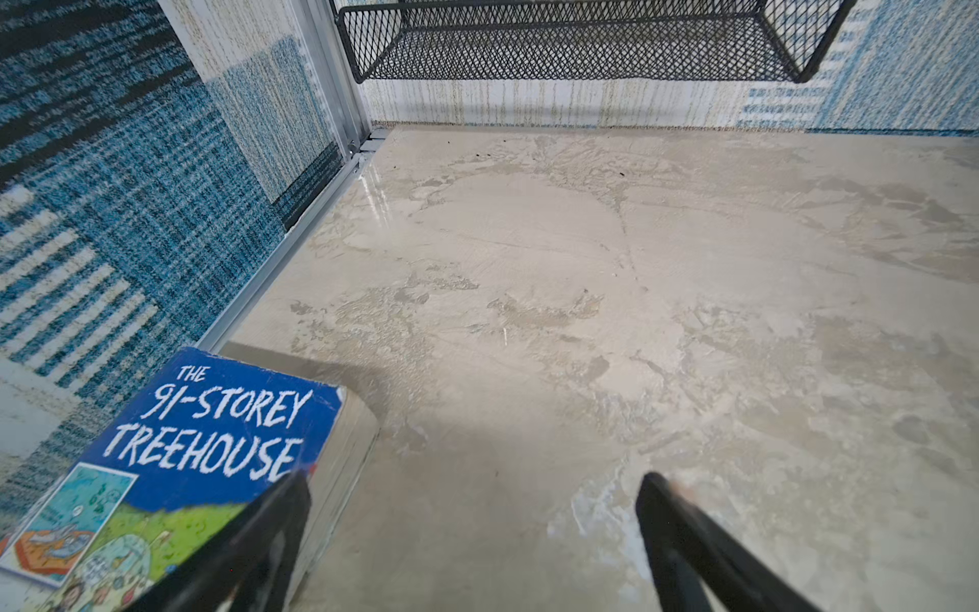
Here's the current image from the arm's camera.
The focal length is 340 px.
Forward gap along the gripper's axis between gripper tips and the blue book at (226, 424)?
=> 6.1 centimetres
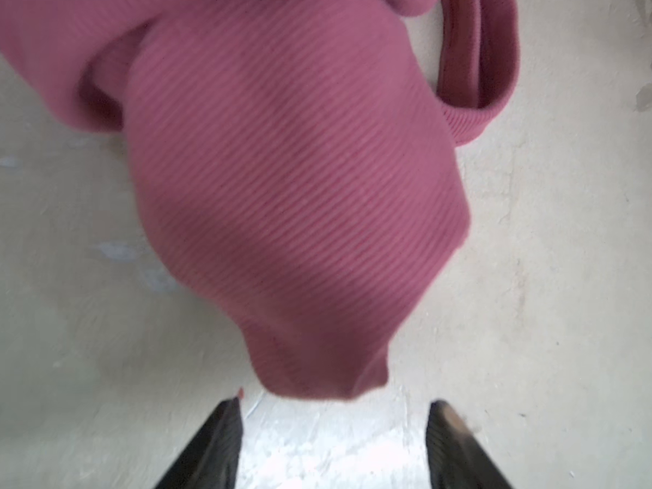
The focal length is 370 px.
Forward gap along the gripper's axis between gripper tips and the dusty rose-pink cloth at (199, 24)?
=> 1.4 centimetres
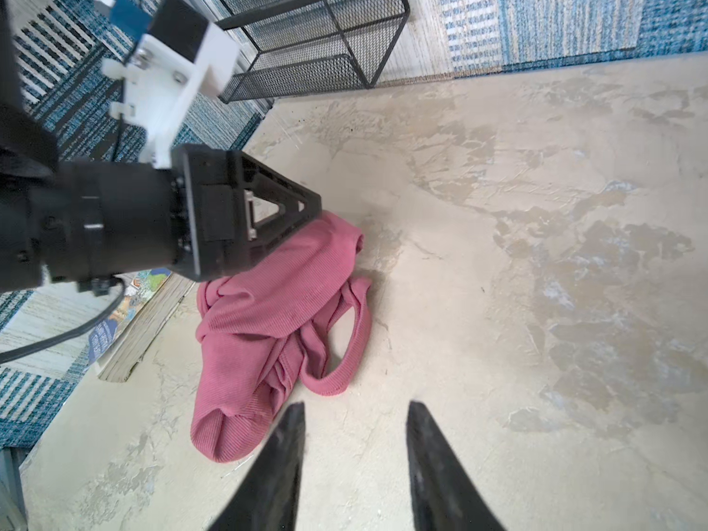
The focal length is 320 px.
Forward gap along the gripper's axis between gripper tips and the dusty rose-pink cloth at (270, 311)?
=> 16.0 centimetres
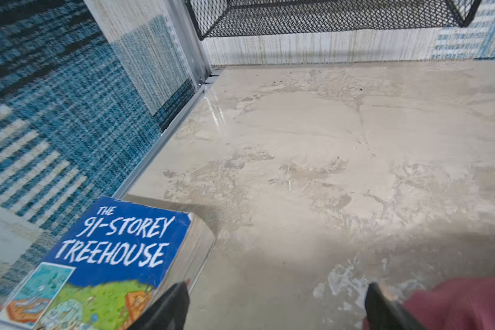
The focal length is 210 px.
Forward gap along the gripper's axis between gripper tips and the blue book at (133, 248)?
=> 6.2 centimetres
